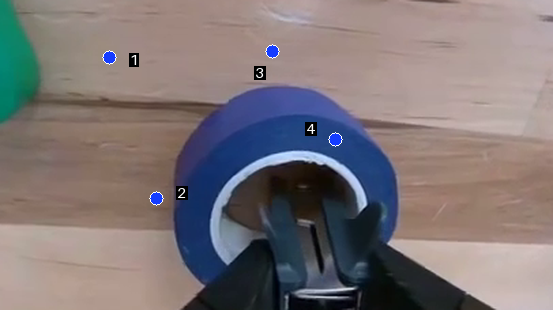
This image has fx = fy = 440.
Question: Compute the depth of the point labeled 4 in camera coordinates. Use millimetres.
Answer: Looks like 110 mm.

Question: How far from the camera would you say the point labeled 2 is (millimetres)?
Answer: 137 mm or so.

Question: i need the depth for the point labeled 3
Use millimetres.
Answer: I'd say 123 mm.

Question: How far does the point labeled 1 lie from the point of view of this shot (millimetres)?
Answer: About 117 mm.

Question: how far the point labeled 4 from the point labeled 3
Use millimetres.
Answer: It's about 32 mm.

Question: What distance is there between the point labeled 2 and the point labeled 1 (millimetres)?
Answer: Looks like 44 mm.

